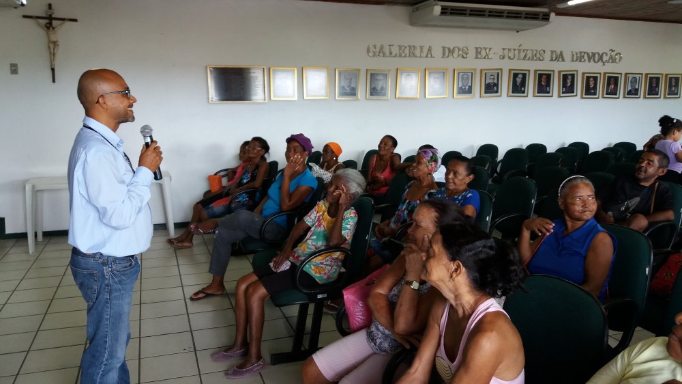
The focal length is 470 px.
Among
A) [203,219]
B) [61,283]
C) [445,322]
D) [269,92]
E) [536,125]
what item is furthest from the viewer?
[536,125]

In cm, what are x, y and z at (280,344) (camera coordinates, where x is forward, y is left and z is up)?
(288, 37, -93)

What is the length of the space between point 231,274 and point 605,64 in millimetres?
6522

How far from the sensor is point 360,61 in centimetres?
602

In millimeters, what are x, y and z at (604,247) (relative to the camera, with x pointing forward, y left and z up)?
(2061, -1154, -243)

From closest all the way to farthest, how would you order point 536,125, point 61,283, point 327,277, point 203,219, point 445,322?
point 445,322, point 327,277, point 61,283, point 203,219, point 536,125

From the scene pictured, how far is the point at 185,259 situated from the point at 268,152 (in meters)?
1.61

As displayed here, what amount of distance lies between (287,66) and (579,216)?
4.26m

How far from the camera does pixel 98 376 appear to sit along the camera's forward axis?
1884mm

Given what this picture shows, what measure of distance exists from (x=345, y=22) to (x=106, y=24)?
273 cm

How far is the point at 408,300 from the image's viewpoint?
176cm

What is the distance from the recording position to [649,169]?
317 cm

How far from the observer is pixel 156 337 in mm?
3012

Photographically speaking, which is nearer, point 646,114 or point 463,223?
point 463,223

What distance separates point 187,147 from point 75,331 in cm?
287

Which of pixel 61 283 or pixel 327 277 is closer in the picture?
pixel 327 277

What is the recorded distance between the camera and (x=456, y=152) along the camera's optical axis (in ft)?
19.9

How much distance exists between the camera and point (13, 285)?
12.7 ft

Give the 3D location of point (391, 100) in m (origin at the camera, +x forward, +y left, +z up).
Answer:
(6.27, -0.68, 1.21)

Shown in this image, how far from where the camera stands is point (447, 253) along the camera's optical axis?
144cm

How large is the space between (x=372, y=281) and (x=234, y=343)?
1.07m

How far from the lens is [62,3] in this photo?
4.93 m

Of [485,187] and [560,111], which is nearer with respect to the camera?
[485,187]
